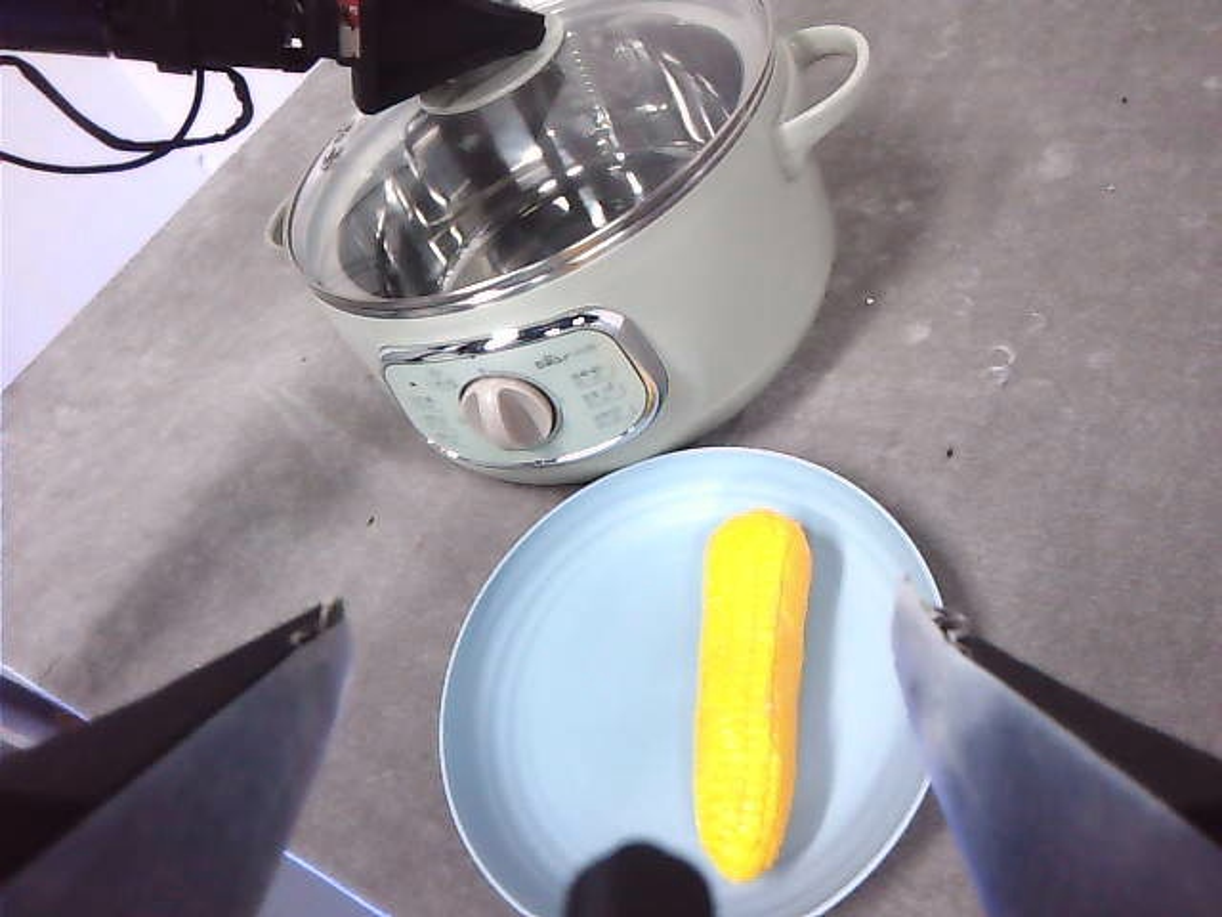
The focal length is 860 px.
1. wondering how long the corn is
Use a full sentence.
The overall length of the corn works out to 13.1 centimeters.
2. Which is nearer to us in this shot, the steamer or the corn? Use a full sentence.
Checking the steamer against the corn, the one with less depth is the corn.
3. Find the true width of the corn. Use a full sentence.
From the image, the width of the corn is estimated at 3.5 centimeters.
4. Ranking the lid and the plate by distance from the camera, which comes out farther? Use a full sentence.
Depth comparison of the lid and the plate: the farther is the lid.
